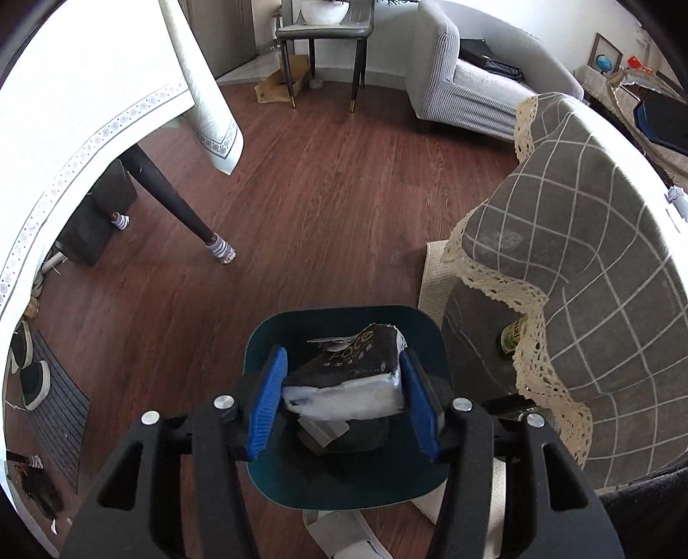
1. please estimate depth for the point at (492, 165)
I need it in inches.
35.8 inches
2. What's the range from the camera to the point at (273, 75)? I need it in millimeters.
1121 millimeters
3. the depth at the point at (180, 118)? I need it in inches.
12.2 inches
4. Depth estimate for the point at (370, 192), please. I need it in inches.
30.8 inches
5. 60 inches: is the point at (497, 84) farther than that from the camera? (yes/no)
no
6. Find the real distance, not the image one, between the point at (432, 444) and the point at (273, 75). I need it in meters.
1.681 meters
